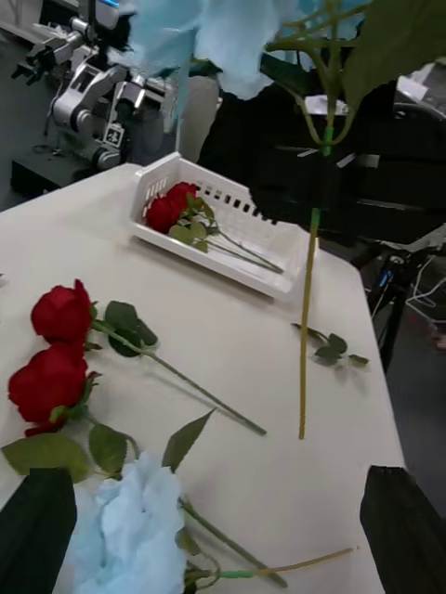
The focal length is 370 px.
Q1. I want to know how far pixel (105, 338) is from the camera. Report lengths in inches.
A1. 18.9 inches

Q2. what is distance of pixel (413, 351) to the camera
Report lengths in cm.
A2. 251.4 centimeters

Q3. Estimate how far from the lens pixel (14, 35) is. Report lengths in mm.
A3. 5165 millimeters

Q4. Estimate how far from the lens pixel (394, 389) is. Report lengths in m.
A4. 2.084 meters

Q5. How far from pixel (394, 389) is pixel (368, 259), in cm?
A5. 111.3 centimeters

